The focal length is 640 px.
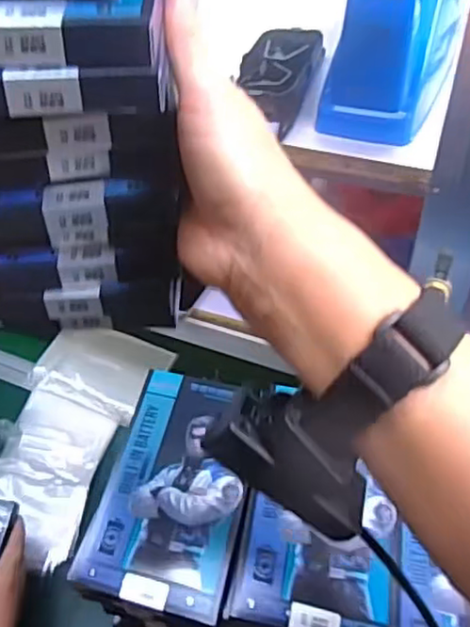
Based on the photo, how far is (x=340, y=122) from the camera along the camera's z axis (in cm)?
45.9

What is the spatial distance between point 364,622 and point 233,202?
27.9 cm

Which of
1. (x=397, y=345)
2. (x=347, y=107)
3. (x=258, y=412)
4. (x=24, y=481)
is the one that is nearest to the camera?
(x=397, y=345)

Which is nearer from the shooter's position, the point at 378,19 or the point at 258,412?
the point at 258,412

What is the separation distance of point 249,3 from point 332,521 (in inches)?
17.14

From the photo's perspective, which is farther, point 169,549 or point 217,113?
point 169,549

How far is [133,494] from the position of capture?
0.452 m

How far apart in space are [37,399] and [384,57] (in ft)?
2.140

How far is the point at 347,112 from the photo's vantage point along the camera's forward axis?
0.454 meters

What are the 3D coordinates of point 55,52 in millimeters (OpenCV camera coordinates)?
(-66, -96, 224)

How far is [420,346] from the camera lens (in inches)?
9.56

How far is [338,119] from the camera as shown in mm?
458

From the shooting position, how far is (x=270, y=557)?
0.425m

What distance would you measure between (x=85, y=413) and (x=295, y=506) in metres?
0.625

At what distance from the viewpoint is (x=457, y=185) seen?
1.270 ft

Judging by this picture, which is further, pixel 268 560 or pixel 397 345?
pixel 268 560

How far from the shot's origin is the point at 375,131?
1.486 ft

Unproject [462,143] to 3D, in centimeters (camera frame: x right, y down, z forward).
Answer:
(12.6, -9.7, 37.0)

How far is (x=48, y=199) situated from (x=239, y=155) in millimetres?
94

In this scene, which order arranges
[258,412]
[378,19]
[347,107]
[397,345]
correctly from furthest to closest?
[347,107] → [378,19] → [258,412] → [397,345]

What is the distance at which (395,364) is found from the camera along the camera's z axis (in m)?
0.240

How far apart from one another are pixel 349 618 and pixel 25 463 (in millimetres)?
536

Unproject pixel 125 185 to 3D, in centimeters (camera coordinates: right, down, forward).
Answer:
(-5.1, -6.0, 29.3)
